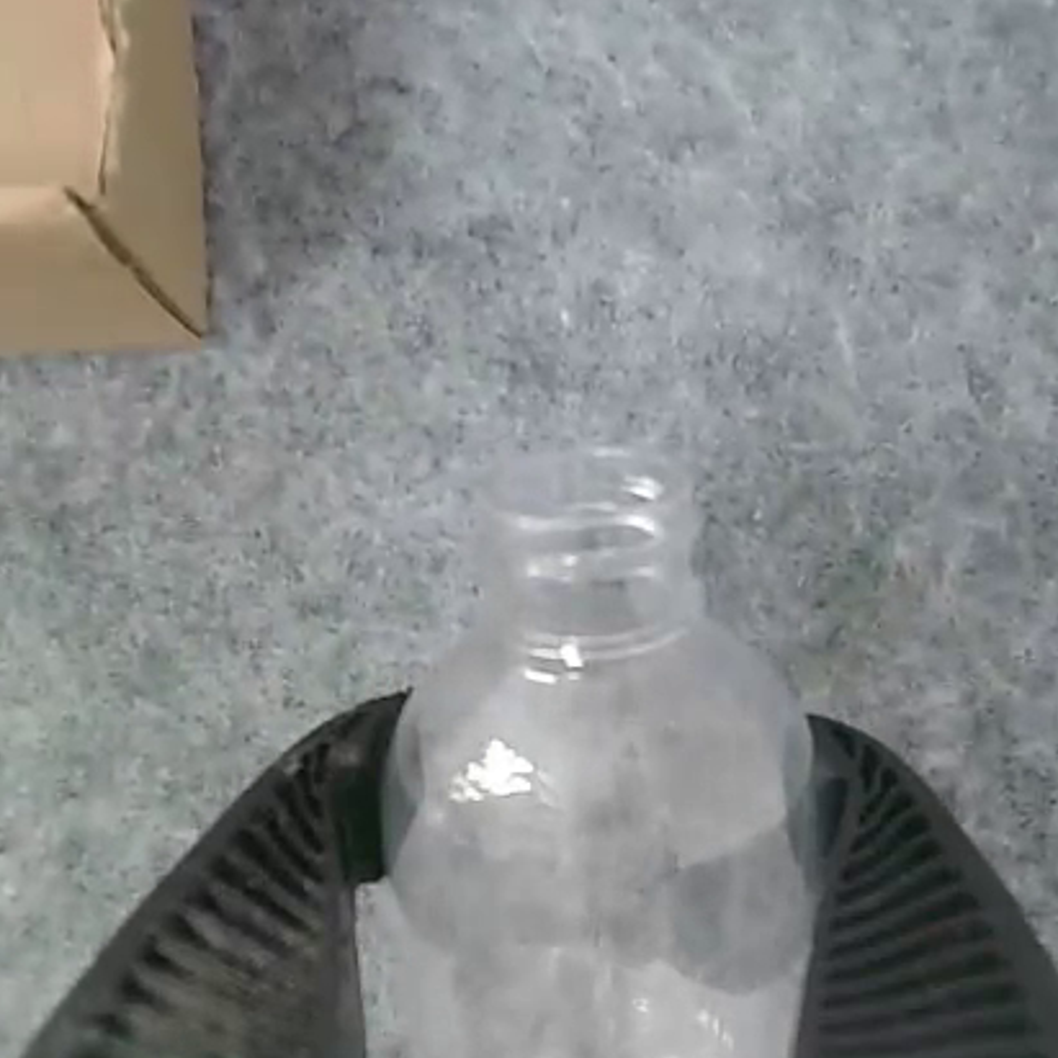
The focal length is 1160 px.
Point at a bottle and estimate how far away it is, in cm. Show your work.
Position in the image: (603, 853)
Edges: (384, 810), (812, 810)
Apparent size = 812 - 384 = 428 px
Physical size ≈ 4.6 cm
Depth = focal length × physical size / apparent size = 1160 × 4.6 / 428 = 12.5 cm
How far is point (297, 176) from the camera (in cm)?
19.3
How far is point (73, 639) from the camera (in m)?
0.18
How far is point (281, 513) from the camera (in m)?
0.19
